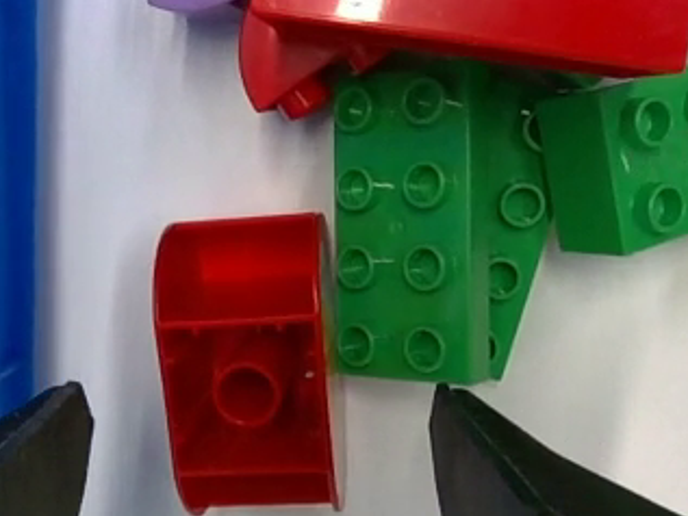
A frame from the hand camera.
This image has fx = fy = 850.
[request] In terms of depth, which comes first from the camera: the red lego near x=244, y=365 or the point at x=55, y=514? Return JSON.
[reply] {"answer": "point at x=55, y=514"}
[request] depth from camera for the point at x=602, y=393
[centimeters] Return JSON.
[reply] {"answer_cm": 19.7}
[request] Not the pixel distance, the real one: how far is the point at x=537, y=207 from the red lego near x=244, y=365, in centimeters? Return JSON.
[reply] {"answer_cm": 6.9}
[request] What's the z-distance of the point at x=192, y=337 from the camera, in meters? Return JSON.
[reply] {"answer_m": 0.160}
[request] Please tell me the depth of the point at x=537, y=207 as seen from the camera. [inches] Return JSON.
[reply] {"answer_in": 7.1}
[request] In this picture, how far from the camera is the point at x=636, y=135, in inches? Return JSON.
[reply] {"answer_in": 6.1}
